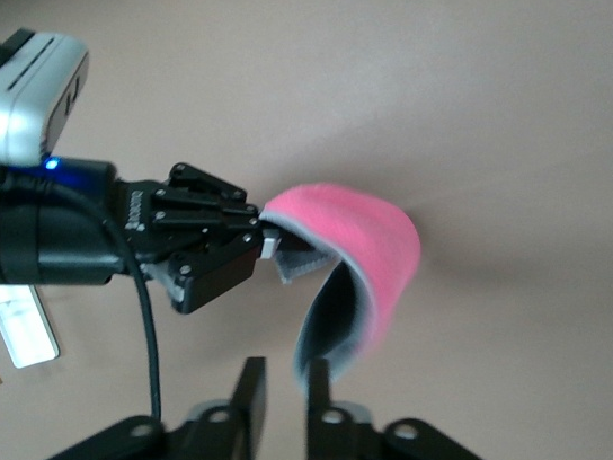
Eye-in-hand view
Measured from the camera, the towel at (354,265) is 12.2in away.
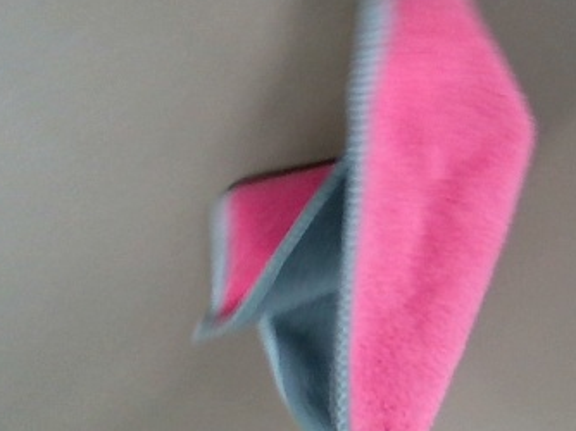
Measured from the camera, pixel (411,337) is 6.8in away.
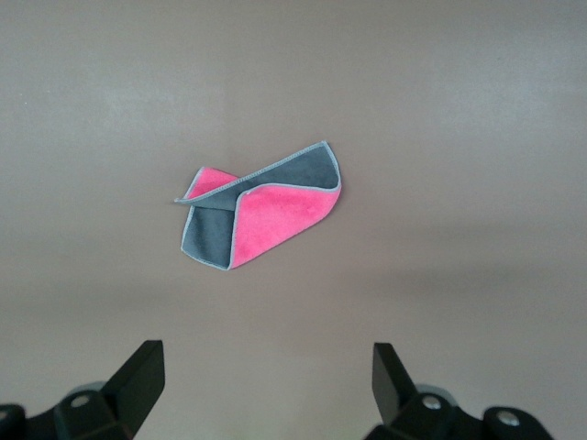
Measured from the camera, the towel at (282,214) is 20.7in away.
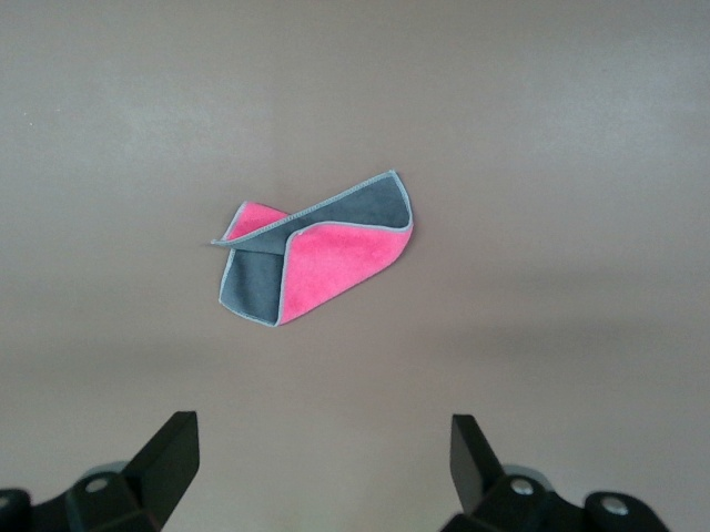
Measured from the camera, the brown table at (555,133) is 20.0in away.
